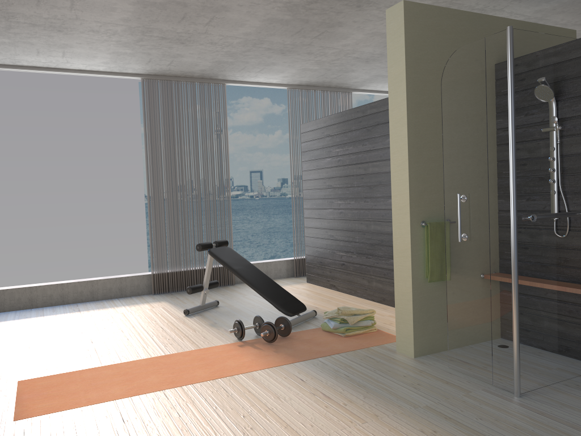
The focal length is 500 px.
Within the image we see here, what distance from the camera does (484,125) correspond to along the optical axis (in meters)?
2.95

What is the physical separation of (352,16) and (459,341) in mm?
2930

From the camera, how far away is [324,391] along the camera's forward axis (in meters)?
3.06

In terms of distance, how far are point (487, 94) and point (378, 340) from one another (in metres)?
2.09

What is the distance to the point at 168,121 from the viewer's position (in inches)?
254

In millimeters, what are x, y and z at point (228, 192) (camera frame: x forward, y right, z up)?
(6823, -835, 350)

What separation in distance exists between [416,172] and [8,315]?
15.3ft

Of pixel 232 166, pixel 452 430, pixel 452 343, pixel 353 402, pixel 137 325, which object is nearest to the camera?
pixel 452 430

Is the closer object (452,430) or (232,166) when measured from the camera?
(452,430)

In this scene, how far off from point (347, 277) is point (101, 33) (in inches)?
144

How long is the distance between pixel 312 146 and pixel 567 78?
12.4 feet

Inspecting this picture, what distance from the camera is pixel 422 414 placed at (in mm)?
2692

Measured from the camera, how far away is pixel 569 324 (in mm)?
3042

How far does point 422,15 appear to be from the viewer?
356 cm

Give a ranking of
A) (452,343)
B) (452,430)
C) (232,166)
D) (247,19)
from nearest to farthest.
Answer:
(452,430), (452,343), (247,19), (232,166)

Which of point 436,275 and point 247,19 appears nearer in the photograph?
point 436,275

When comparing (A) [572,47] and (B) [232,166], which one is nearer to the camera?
(A) [572,47]

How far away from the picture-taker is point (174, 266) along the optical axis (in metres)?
6.51

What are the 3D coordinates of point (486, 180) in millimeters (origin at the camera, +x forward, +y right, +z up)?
(2962, 1154, 219)

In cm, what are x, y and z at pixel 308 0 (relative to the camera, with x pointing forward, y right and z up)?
(407, 15, 176)

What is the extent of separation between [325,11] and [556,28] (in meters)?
1.94

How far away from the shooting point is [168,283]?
656 centimetres

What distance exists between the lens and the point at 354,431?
2532 millimetres
